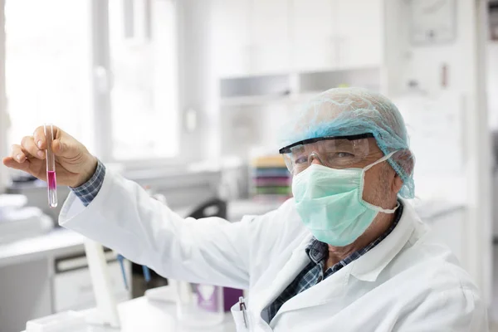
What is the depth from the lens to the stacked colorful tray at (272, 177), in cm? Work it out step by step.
Opposite edges: (270, 153), (270, 194)
Physical size parallel to the image plane ≈ 29.0 cm
Size in the image = 194 - 153 = 41 px
Focal length ≈ 550 px
Distance from the camera = focal length * physical size / size in the image = 550 * 29.0 / 41 = 389.0 cm
